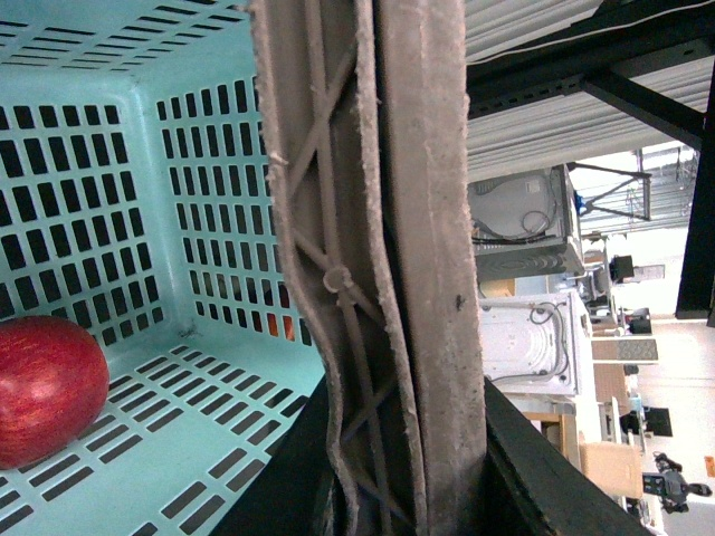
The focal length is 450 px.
How far into the scene is the apple @ [41, 389], counting from the camera? Reply in plain English.
Answer:
It's about 21.6 cm away.
Point [303, 86] or point [143, 292]: which one is farther away from the camera? Reply in plain English.
Answer:
It's point [143, 292].
From the camera, how far is point [276, 310]? Reply in plain English.
Answer:
32.8 cm.
Tell me the distance between the camera and point [209, 200]. Reply in plain English.
Answer:
32.4 cm, roughly.
Find the distance between point [310, 22] and the camera. Reply in plain English.
Answer:
I'd estimate 6.7 cm.
Guess how far point [82, 322] is from the lens. Reply in plain English.
Answer:
Close to 31.3 cm.
